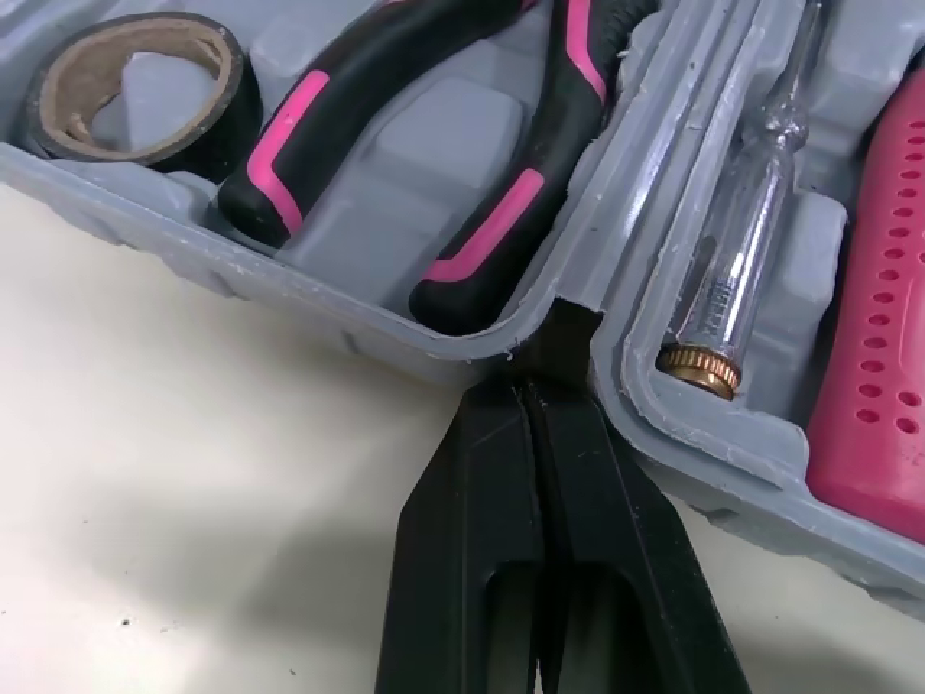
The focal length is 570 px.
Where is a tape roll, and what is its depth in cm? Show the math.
Location: (139, 86)
Edge pixels: (36, 72), (262, 105)
Size in the image = √((262 − 36)² + (105 − 72)²) = 228 px
True size ≈ 4.3 cm
Distance from the camera = focal length × true size / size in the image = 570 × 4.3 / 228 = 10.8 cm
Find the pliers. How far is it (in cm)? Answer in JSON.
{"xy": [497, 232], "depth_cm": 9.4}
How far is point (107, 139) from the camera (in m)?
0.11
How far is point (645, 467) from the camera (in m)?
0.08
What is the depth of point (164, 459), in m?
0.09
